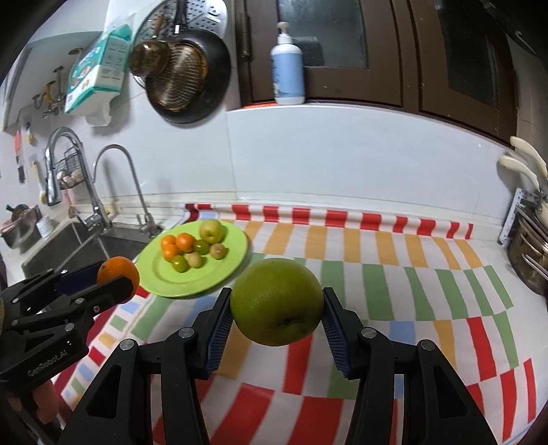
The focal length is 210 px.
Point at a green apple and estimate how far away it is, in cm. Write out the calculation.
Location: (212, 230)
Edge pixels: (205, 240), (218, 221)
Span in the image = sqrt((218 - 205)^2 + (240 - 221)^2) = 23 px
Real span: about 4.4 cm
Depth = focal length * real span / span in the image = 210 * 4.4 / 23 = 40.2 cm
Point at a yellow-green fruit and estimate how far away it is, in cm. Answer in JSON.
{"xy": [276, 297], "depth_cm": 9.1}
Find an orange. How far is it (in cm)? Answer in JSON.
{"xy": [185, 241], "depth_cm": 36.3}
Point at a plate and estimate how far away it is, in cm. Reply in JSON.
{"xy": [160, 280], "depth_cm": 31.4}
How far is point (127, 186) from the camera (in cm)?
54.8
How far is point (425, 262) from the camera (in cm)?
32.0
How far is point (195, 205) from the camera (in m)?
0.488
